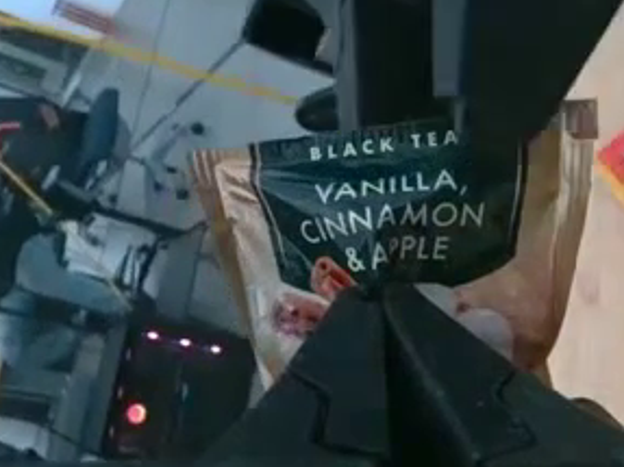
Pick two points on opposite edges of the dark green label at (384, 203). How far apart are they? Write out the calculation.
Actual size ≈ 4.3 cm
Opposite edges: (262, 205), (523, 201)
Size in pixels = √((523 − 262)² + (205 − 201)²) = 261 px
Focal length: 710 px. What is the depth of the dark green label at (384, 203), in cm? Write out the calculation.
Depth = focal length × actual size ÷ size in pixels = 710 × 4.3 ÷ 261 = 11.7 cm
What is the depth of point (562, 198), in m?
0.117
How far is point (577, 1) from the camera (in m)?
0.101
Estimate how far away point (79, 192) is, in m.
3.539
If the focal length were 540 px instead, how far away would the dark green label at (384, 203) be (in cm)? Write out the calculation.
Depth = focal length × actual size ÷ size in pixels = 540 × 4.3 ÷ 261 = 8.9 cm
